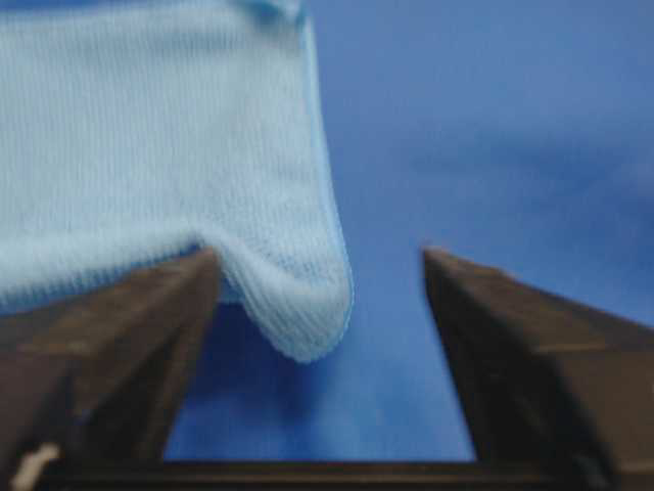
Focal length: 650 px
How far does the camera sit from the point at (111,194), in millimetres?
209
Of the point at (484,384) and the point at (521,124), is the latter farther from the camera? True or false?
True.
In the actual world, the point at (534,76) is how far from the point at (111,194), in millimetres?
158
Say the depth of the point at (202,172). I need it in millimetres.
214
Compute the depth of the point at (190,411) in camera coordinates. I need it in millimetres.
198
